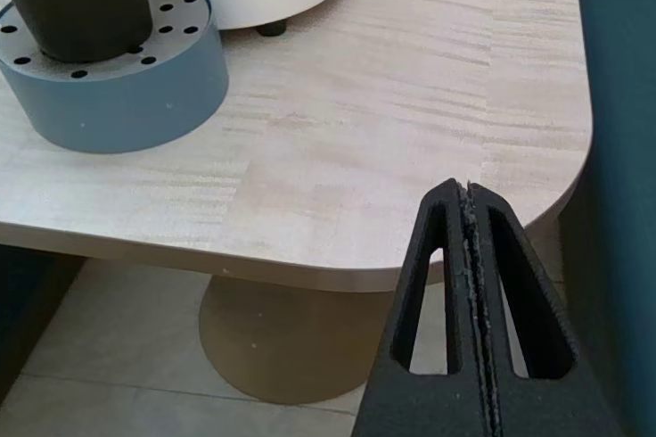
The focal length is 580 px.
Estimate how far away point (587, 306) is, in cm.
78.9
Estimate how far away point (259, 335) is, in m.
1.13
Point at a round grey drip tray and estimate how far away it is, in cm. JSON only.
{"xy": [124, 103], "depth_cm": 30.7}
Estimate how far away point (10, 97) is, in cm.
35.7
